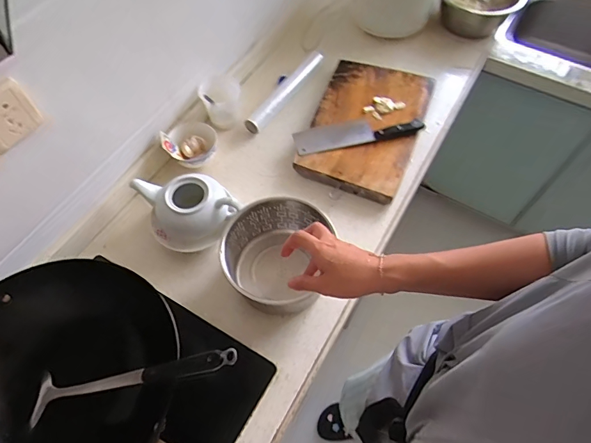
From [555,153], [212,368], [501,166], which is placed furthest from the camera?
[501,166]

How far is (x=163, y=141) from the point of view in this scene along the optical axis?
89.6 centimetres

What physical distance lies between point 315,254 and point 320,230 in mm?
54

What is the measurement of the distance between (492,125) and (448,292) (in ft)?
3.367

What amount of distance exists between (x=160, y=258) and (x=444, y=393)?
2.066ft

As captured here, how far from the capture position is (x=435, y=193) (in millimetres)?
1730

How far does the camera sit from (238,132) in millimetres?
1011

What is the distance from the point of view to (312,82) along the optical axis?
3.627 ft

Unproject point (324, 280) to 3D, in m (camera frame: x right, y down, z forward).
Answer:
(0.035, 0.071, 0.492)

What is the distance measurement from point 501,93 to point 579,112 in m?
0.207

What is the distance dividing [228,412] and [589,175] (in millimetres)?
1312

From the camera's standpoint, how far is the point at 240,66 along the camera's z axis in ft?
3.634

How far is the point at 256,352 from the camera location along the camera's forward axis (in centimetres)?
72.9

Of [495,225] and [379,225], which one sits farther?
[495,225]

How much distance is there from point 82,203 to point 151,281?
333 mm

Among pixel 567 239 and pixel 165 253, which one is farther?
pixel 165 253

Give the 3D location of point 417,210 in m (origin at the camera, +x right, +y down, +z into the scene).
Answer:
(0.517, -0.047, 1.719)

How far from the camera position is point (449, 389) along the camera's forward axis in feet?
1.160

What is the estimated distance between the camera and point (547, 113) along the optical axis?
1187 mm

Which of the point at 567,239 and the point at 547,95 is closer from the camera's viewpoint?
the point at 567,239

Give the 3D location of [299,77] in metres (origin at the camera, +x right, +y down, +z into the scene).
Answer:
(0.009, -0.378, 1.069)

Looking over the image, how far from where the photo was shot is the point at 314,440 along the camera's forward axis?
1.335m

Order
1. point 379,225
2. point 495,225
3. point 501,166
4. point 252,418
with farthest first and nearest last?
point 495,225, point 501,166, point 379,225, point 252,418
